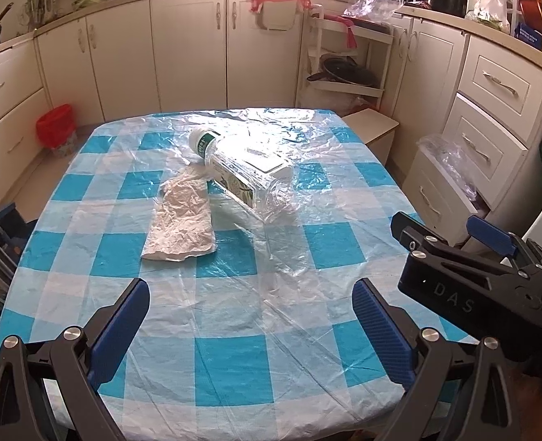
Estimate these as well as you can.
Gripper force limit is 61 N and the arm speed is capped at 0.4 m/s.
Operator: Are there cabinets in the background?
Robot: Yes, there are.
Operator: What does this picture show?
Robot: A black robot gripper faces a table with a blue-and-white checked cover, holding a clear plastic bottle and a crumpled pale piece of material, with white kitchen cabinets behind.
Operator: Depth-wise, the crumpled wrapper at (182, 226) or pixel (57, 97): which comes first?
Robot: crumpled wrapper at (182, 226)
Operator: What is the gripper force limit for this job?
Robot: The gripper force limit is 61 N.
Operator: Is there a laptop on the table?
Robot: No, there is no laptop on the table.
